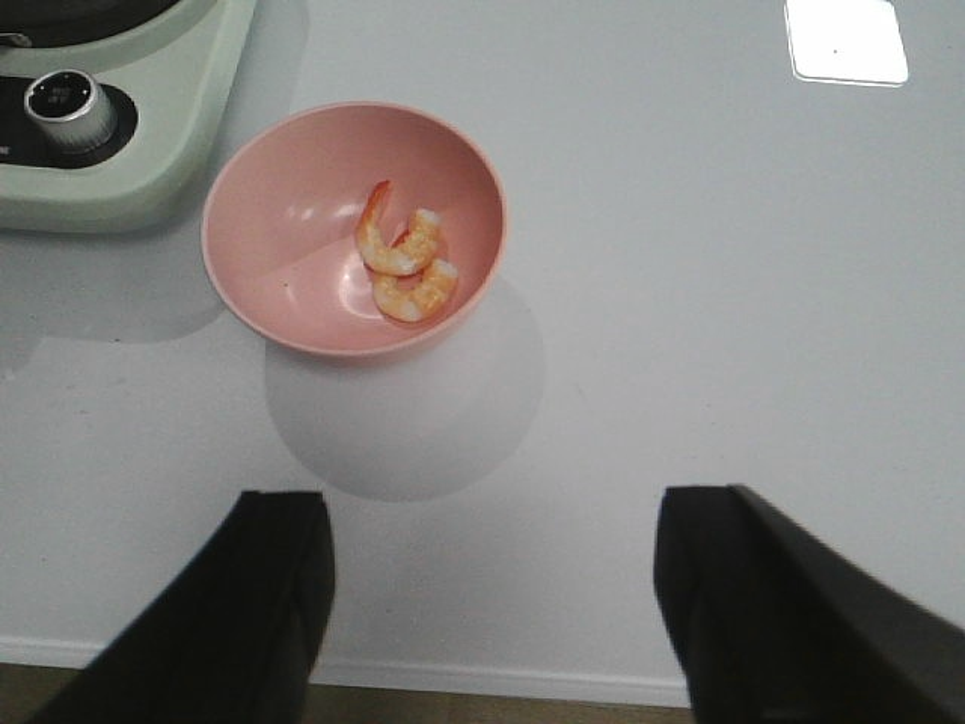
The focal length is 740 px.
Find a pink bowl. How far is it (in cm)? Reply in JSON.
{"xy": [287, 199], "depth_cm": 36.5}
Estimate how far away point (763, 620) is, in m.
0.084
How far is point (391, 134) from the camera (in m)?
0.364
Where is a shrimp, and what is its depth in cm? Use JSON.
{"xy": [407, 305], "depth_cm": 36.0}
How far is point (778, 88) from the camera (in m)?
0.447
